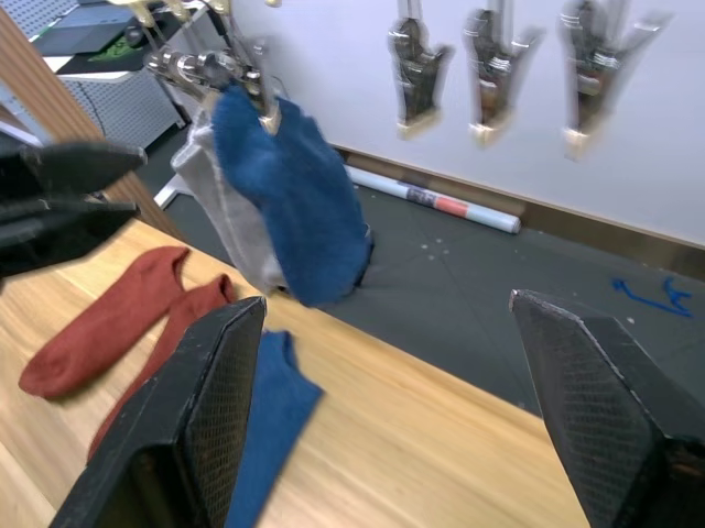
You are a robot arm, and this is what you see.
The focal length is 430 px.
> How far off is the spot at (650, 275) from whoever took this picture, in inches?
40.6
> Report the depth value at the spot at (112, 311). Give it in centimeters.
43.0
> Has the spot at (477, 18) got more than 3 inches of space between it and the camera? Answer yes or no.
Yes
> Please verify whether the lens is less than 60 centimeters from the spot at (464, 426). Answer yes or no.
Yes
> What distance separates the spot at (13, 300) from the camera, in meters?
0.489
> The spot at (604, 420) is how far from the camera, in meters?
0.068
